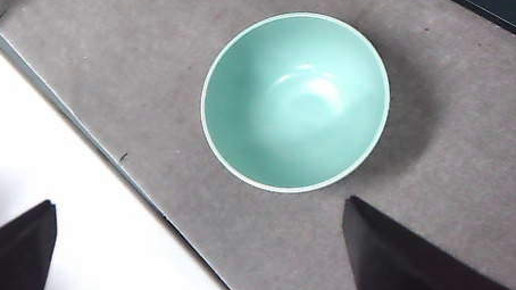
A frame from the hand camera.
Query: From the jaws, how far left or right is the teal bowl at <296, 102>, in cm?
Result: The off-center distance of the teal bowl at <296, 102> from the gripper centerline is 7 cm right.
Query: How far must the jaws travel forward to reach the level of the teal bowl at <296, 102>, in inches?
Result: The gripper's remaining advance to be level with the teal bowl at <296, 102> is 10 in.
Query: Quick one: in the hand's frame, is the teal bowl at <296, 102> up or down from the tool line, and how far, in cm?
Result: In the gripper's own frame, the vertical correction needed to align with the teal bowl at <296, 102> is 7 cm down.
